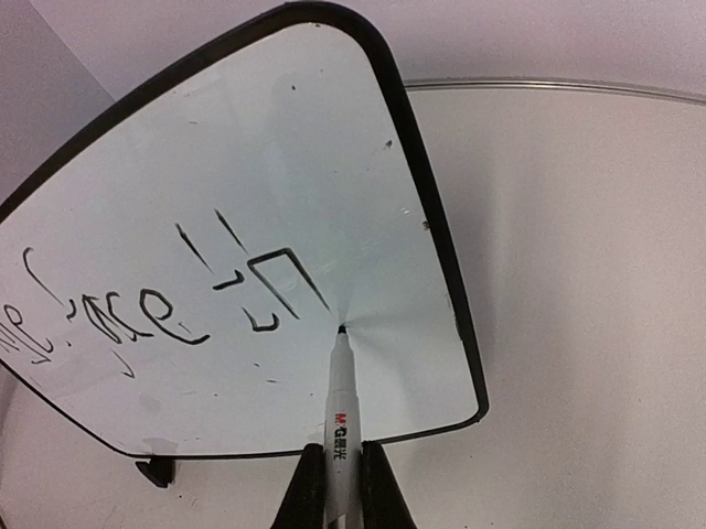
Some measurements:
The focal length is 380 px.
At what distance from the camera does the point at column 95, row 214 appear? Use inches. 4.5
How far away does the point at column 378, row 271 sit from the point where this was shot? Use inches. 4.9
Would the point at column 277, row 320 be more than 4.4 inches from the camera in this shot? Yes
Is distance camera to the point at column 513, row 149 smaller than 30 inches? Yes
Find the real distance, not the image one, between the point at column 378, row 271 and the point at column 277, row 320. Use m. 0.045
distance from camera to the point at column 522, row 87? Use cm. 34.4
